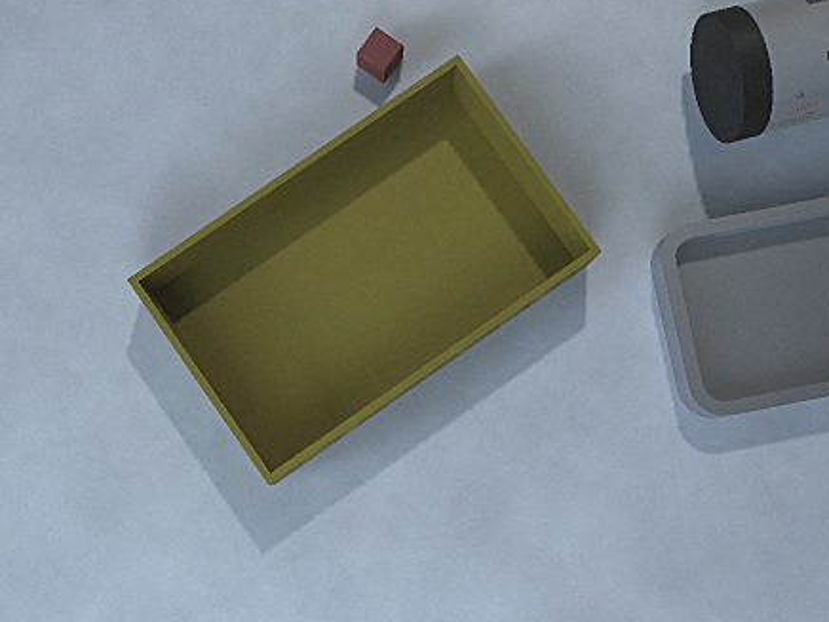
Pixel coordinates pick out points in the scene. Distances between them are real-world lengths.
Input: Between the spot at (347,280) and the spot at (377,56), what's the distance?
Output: 12.0 cm
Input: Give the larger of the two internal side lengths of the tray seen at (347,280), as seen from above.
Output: 19.6 cm
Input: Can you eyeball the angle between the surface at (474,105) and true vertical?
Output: 3°
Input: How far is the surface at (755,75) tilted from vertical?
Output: 70°
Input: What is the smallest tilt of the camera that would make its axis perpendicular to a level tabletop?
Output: 9°
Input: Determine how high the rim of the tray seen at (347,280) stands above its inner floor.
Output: 3.5 cm
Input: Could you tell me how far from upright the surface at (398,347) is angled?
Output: 90°
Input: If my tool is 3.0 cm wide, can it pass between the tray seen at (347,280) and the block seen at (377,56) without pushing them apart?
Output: no
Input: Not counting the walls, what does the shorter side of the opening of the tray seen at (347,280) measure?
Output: 11.7 cm
